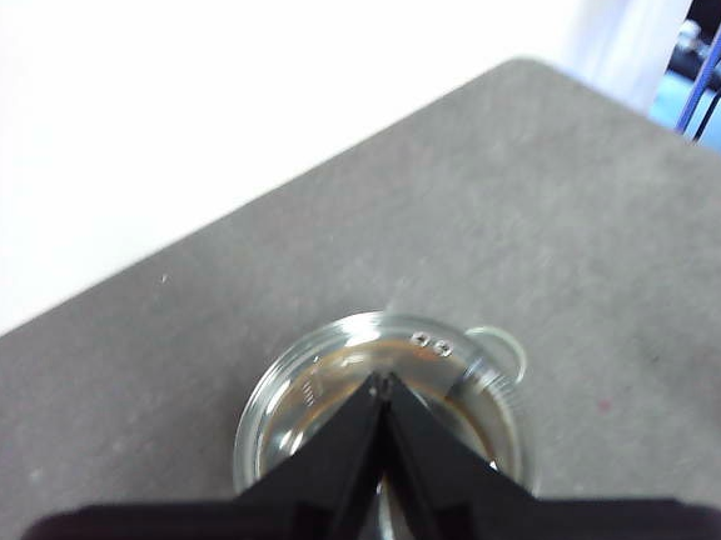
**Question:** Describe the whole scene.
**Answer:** A shiny, round metal pan with a loop handle sits on a flat grey surface. Dark gripper parts reach in from the bottom edge and cover part of the pan. Beyond the surface is a bright white area, with something blue in the upper right corner.

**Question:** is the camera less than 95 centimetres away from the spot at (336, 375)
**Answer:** Yes

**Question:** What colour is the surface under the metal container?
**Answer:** The surface is grey.

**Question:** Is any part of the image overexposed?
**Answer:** Yes, the area at the upper left is so bright that it looks plain white.

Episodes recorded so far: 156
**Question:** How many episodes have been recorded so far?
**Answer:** 156 episodes

